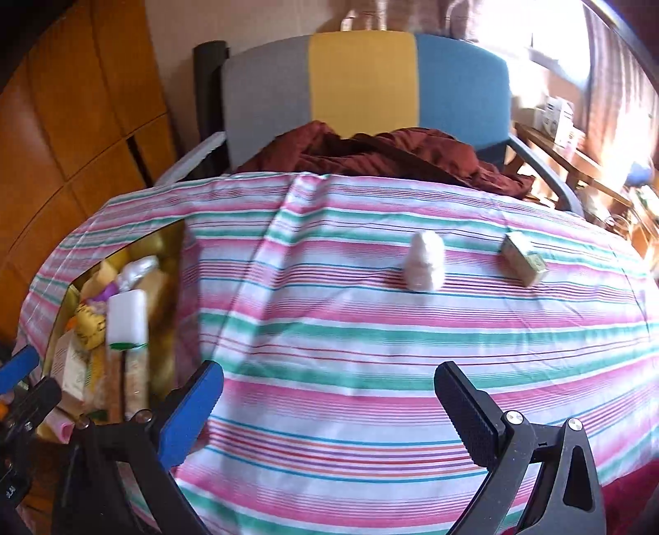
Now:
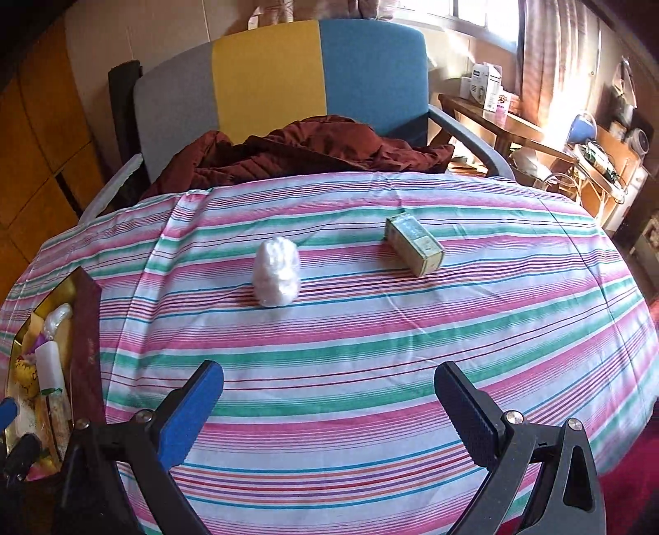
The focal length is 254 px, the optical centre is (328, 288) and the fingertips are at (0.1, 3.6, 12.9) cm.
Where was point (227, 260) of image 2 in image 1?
[366, 243]
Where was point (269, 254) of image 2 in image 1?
[425, 244]
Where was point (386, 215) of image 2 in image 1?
[498, 231]
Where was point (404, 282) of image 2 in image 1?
[517, 289]
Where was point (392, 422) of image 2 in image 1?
[515, 401]
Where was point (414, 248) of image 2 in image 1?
[528, 263]
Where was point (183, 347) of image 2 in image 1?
[328, 318]
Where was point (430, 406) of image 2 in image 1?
[537, 391]
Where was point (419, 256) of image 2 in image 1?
[531, 270]
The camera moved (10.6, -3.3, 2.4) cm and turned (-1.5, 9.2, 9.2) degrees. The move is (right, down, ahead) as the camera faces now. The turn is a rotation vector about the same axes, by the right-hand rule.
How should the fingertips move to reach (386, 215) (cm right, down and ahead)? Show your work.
Same point in image 1: (498, 231)
Lens distortion: too large to triangulate
Depth ~ 32.1 cm
Right of the camera ~ 7.7 cm
Down from the camera ~ -9.7 cm
Offset = (right, down, depth) - fingertips = (7.7, -9.7, 32.1) - (0.1, 3.6, 12.9) = (7.6, -13.3, 19.2) cm
Would closing now pinch that exact spot? no
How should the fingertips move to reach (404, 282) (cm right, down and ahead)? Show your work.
Same point in image 1: (517, 289)
Lens distortion: too large to triangulate
Depth ~ 25.6 cm
Right of the camera ~ 7.9 cm
Down from the camera ~ -0.6 cm
Offset = (right, down, depth) - fingertips = (7.9, -0.6, 25.6) - (0.1, 3.6, 12.9) = (7.8, -4.2, 12.7) cm
Would closing now pinch that exact spot? no
